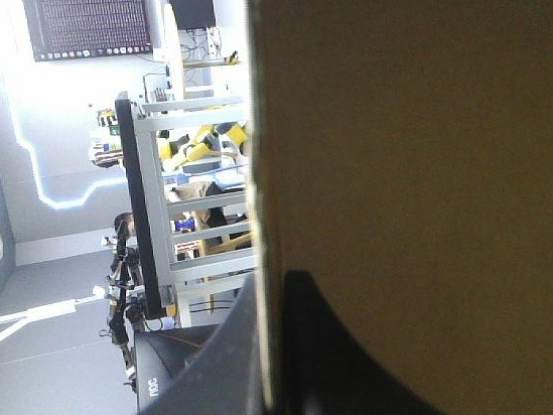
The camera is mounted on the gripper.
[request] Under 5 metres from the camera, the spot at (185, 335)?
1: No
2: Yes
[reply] 2
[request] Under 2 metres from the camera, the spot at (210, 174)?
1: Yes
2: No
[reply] 2
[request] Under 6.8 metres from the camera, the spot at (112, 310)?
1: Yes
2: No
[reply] 1
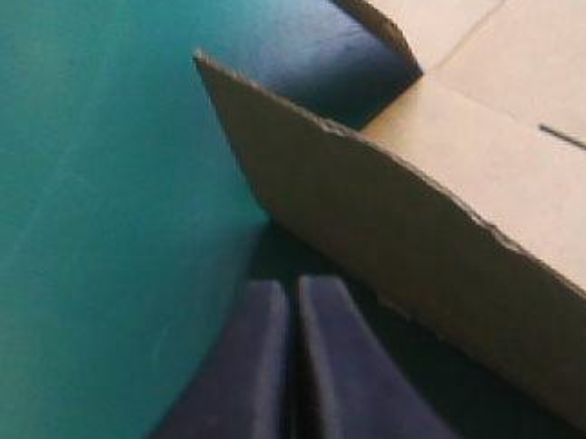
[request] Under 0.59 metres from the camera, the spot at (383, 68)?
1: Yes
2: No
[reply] 1
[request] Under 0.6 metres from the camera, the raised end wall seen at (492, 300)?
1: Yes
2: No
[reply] 1
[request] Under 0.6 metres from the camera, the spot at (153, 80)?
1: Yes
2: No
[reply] 1
